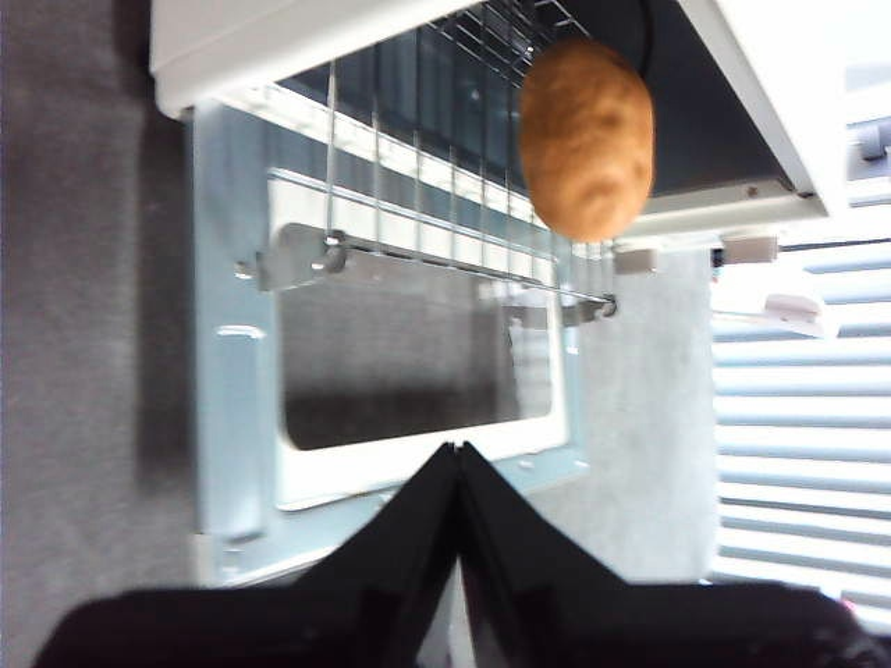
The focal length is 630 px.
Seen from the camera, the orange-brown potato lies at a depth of 26.2 cm.
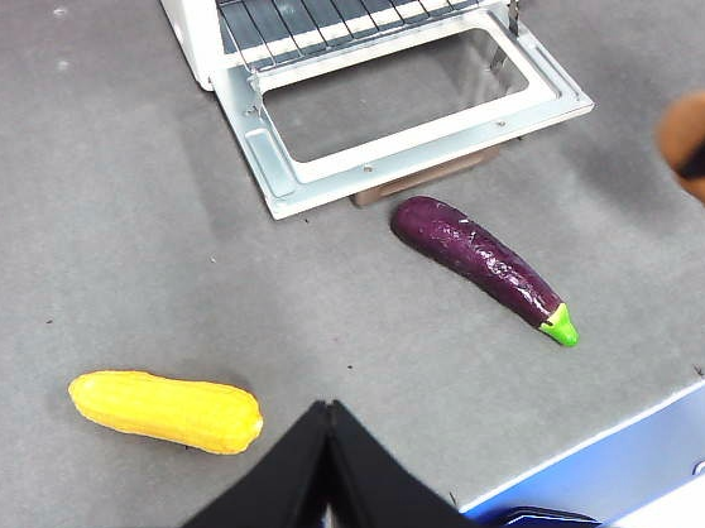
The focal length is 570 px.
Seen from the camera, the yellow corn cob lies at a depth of 37.4 cm.
